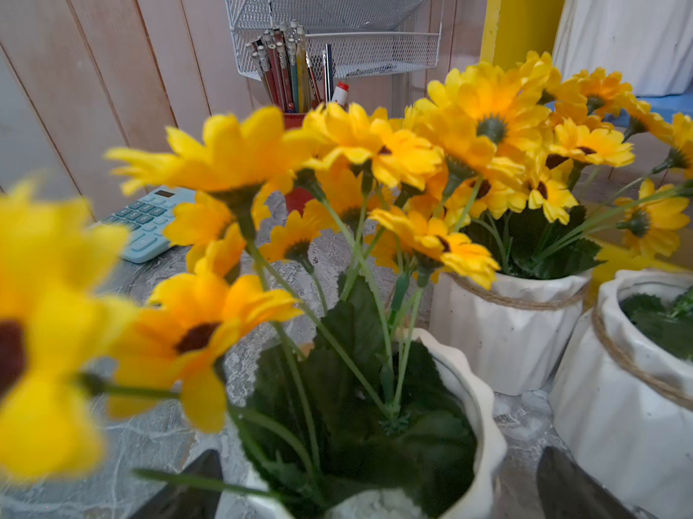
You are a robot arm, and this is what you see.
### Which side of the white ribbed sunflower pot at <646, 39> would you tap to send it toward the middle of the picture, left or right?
right

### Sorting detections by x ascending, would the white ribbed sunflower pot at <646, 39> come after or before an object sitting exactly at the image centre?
after

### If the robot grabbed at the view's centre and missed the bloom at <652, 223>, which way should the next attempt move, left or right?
right

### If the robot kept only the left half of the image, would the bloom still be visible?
no

